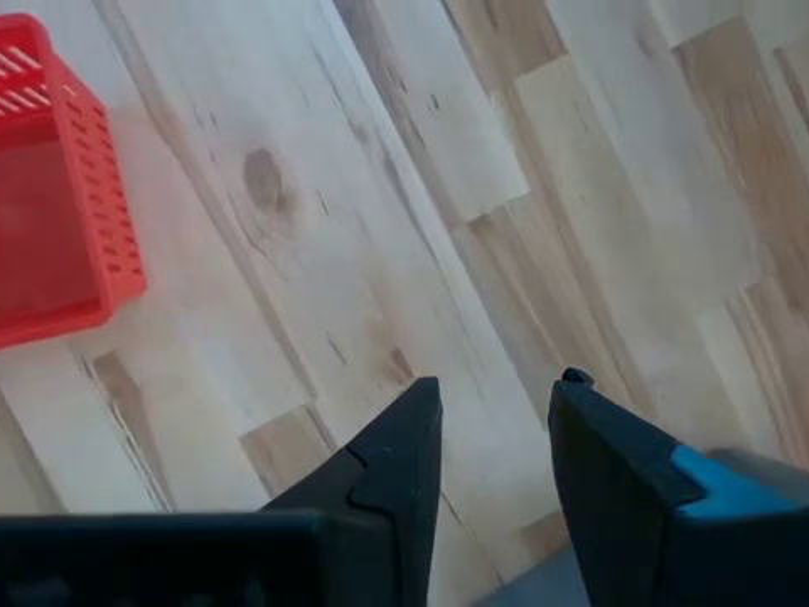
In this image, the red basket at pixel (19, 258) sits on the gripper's left.
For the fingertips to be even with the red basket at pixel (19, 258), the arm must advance 142 millimetres.
